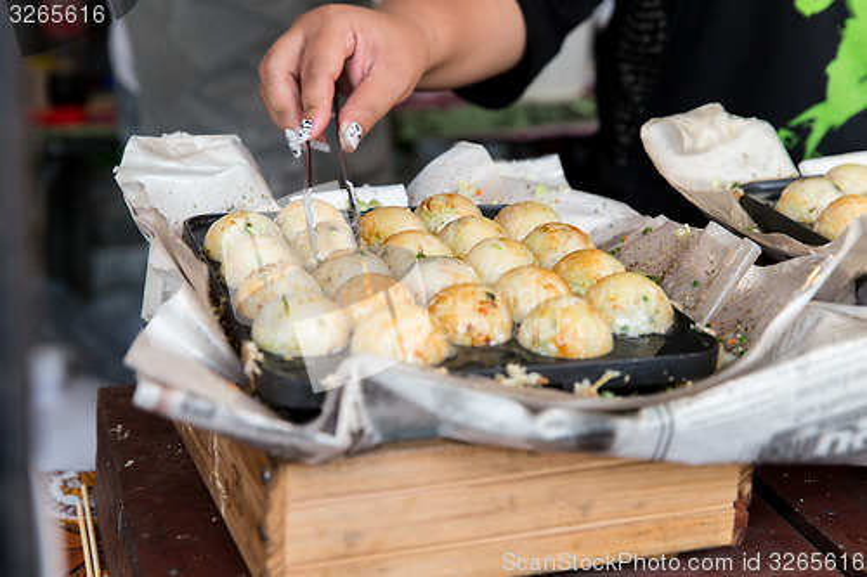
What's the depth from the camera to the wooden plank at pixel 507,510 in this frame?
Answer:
Its depth is about 23.9 in.
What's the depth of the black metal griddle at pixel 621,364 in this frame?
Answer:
Its depth is about 24.1 in.
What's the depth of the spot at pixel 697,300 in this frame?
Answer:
Its depth is about 28.8 in.
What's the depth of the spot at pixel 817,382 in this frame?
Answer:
Its depth is about 23.4 in.
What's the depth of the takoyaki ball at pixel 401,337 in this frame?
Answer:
Its depth is about 23.8 in.
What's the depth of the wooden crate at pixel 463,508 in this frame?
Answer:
Its depth is about 23.6 in.
